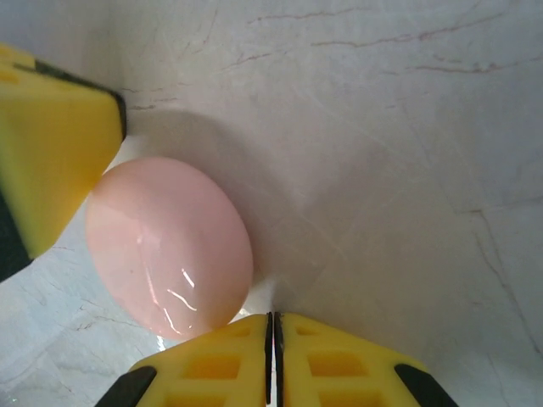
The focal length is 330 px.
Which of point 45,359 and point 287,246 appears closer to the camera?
point 287,246

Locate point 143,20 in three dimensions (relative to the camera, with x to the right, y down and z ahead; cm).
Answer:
(-2.9, -4.3, 7.8)

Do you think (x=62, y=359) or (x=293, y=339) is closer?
(x=293, y=339)

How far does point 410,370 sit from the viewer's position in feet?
0.20

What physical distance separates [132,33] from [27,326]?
196 mm

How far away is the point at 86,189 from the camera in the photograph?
0.08m

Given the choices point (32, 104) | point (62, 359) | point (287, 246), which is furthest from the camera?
point (62, 359)

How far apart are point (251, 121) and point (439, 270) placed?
5.0 centimetres

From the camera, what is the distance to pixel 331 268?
78mm

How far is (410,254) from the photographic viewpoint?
6.7cm

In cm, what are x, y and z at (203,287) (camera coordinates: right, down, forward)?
(-1.5, 1.9, 7.9)

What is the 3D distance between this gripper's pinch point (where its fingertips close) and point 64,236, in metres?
0.10

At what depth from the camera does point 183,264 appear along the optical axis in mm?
78

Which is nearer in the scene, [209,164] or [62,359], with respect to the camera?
[209,164]

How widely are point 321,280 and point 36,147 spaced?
6.6 cm

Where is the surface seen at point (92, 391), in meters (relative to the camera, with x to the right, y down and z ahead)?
(-0.096, 0.103, 0.182)

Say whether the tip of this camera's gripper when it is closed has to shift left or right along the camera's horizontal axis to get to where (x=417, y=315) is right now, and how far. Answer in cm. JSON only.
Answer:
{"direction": "right", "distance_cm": 3.1}

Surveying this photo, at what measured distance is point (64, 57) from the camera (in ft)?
0.31

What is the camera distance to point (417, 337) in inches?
2.88

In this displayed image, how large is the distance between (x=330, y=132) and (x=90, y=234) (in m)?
0.07

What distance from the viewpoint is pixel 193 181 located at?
0.08m

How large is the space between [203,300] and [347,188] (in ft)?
0.14

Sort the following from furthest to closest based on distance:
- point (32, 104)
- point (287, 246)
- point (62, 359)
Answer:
point (62, 359), point (287, 246), point (32, 104)

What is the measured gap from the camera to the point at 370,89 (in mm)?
60

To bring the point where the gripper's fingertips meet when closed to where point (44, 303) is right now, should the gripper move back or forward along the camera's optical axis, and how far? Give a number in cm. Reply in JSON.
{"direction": "forward", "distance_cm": 7.7}

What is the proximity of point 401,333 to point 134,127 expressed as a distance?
8.6 cm

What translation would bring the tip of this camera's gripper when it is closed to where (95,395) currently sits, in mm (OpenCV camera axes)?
(-97, 71, 90)
